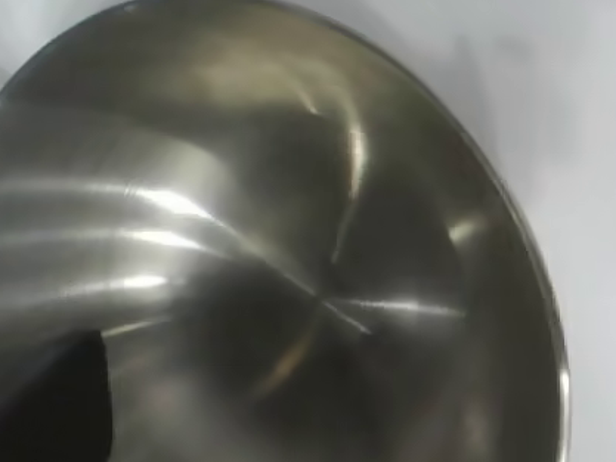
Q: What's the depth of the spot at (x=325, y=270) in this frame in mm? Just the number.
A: 299
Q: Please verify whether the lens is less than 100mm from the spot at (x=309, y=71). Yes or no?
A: no
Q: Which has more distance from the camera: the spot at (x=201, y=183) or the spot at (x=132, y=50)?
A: spot at (x=201, y=183)
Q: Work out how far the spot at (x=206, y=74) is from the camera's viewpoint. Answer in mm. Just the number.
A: 263
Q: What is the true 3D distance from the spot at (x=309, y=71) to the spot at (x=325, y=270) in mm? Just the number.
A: 83
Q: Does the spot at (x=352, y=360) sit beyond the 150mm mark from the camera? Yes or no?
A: yes
